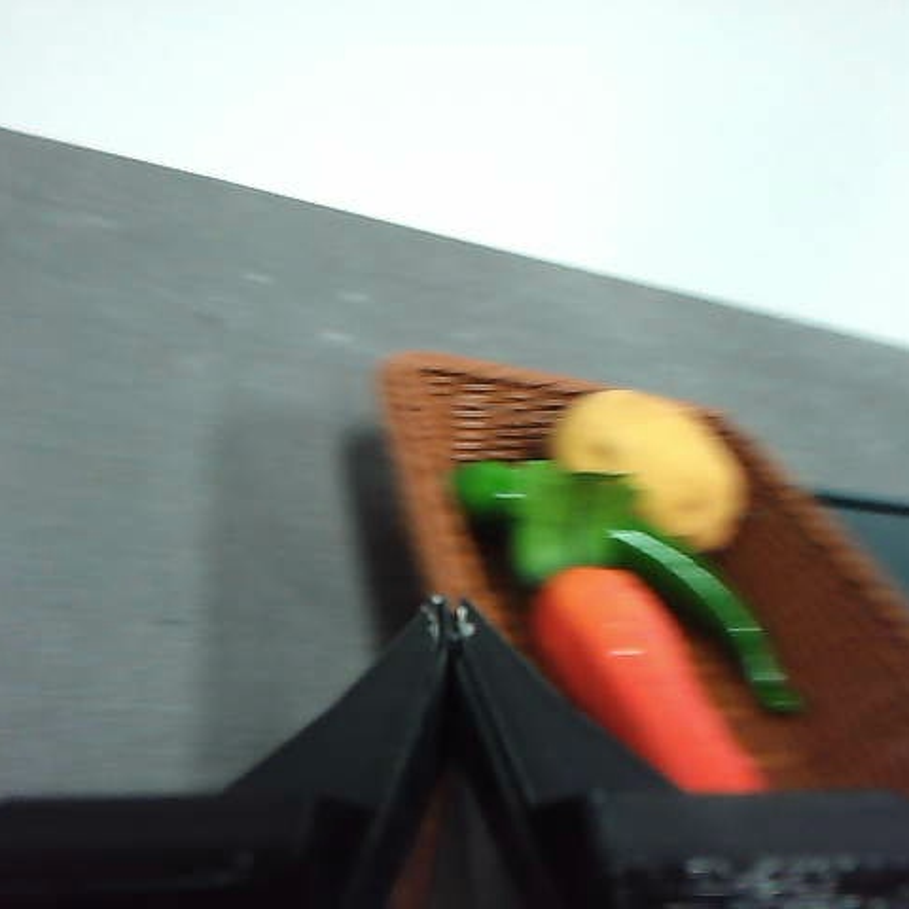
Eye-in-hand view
**With respect to the gripper, is the slim green pepper at <705, 606> located on the left or on the right?**
right

**sideways offset the carrot at <635, 663> vs gripper**
right: 0.060 m

**How far away from the fingertips is the brown wicker basket at <862, 627>?**
0.248 m

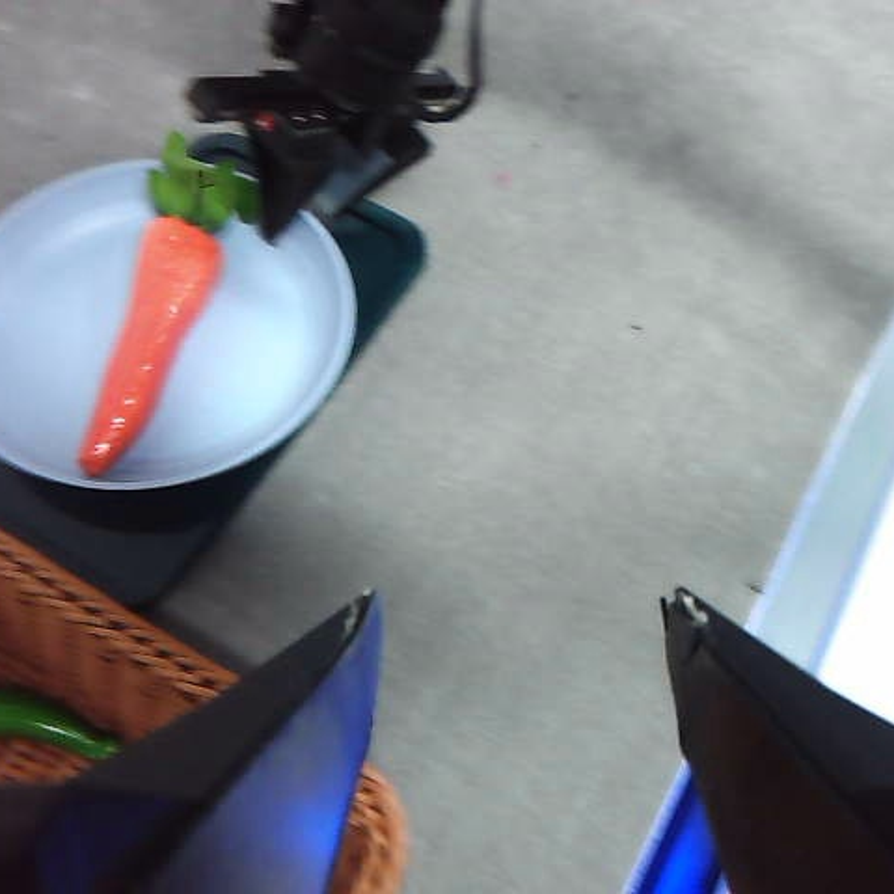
**With respect to the gripper, is the carrot at <149, 343> located on the left or on the right?**
left

**sideways offset the plate at <28, 280> vs gripper**
left: 0.270 m

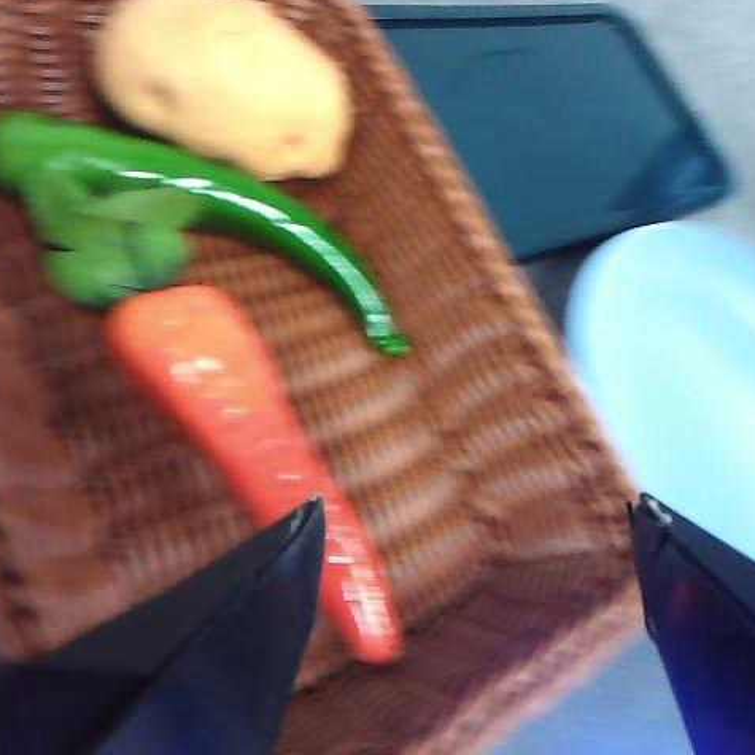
**With respect to the gripper, is the matte yellow-brown potato located on the left or on the right?**
left

**sideways offset the basket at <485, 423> vs gripper**
right: 0.002 m

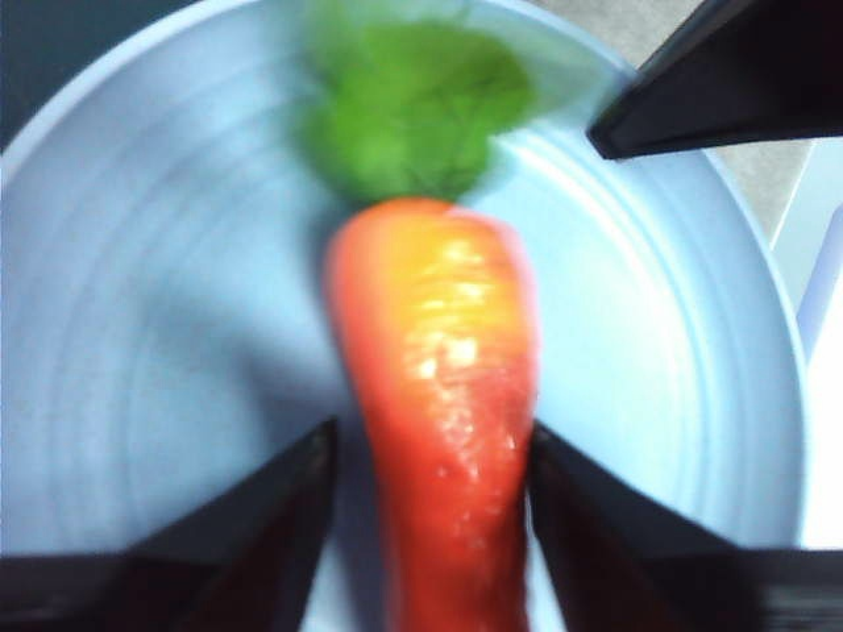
**sideways offset the carrot at <441, 396> vs gripper**
right: 0.002 m

